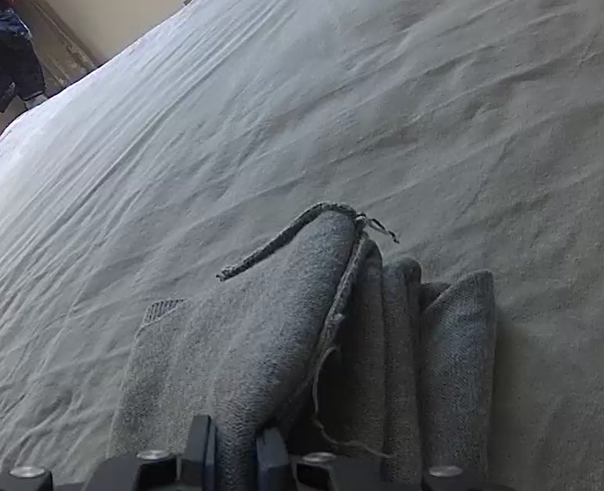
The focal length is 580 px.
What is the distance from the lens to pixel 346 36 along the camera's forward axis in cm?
57.7

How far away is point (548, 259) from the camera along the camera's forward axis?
23.7 centimetres

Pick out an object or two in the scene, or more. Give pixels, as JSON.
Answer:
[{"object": "sweater", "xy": [303, 333]}]

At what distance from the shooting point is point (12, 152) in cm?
146.3

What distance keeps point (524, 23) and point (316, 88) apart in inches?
7.88

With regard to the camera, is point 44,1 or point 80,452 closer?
point 80,452

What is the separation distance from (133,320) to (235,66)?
43.4 cm

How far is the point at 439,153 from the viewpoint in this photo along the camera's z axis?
34.2cm

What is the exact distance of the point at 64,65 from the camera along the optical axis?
8.345ft

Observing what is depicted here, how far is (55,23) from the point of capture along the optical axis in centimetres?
246.7

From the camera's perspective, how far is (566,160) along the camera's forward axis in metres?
0.274

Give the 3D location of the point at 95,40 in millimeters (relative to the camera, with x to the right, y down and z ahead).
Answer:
(-969, -1012, 2576)

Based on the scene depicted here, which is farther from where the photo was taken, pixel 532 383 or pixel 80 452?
pixel 80 452

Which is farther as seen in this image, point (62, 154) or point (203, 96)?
point (62, 154)

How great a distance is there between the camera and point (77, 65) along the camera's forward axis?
8.437 ft

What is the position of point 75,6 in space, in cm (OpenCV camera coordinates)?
(-104.4, -116.3, 246.9)

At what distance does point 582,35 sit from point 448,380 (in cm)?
26.9

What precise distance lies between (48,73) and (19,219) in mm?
2000
